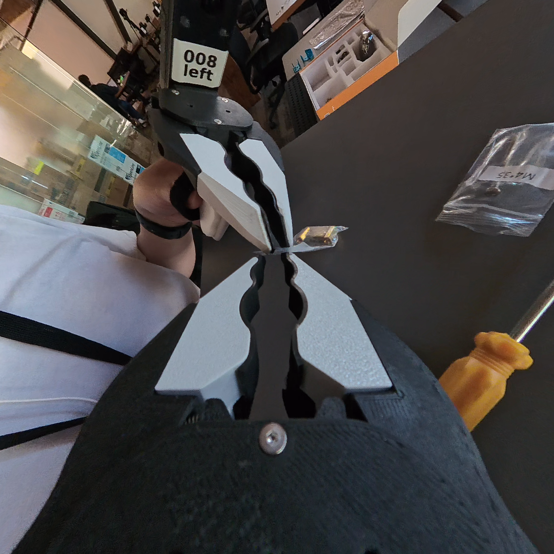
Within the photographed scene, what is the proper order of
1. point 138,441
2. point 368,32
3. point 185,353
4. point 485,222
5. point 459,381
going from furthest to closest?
point 368,32
point 485,222
point 459,381
point 185,353
point 138,441

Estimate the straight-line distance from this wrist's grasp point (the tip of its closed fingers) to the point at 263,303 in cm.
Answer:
5.0

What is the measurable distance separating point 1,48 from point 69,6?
4.260m

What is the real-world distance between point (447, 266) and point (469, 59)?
0.490ft

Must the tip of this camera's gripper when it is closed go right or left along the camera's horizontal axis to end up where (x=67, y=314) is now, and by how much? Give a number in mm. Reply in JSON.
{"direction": "left", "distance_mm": 181}

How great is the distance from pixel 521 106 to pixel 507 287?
0.106m

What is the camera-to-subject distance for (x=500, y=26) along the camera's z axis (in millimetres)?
152

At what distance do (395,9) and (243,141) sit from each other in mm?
1073

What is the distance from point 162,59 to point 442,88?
0.674 ft

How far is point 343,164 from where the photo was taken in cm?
18.9

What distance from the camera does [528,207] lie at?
0.351 ft

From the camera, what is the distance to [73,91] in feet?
8.440

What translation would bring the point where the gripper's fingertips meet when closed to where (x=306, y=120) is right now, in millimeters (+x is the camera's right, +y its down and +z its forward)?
(127, -650, 832)

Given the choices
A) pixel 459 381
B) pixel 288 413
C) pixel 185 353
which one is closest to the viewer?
pixel 185 353

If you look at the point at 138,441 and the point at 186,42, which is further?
the point at 186,42

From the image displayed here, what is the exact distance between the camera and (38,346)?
17.7 cm

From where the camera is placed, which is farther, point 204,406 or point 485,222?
point 485,222

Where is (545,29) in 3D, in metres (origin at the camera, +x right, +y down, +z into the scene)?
(0.156, -0.144, 0.135)

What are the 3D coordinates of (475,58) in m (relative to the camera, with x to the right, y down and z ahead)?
(0.131, -0.145, 0.154)

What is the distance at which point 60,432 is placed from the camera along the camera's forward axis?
16.3 cm

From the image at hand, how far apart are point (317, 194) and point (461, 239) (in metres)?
0.107

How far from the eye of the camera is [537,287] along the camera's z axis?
0.101 m

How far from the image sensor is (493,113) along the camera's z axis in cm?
13.6

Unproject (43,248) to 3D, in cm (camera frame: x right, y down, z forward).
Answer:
(-23.3, -2.9, 23.2)

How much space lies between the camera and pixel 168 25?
15.2cm

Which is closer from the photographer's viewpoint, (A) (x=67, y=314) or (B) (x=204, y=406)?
(B) (x=204, y=406)

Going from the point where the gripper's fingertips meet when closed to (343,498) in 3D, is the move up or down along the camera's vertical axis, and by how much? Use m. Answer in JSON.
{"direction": "down", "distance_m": 0.053}
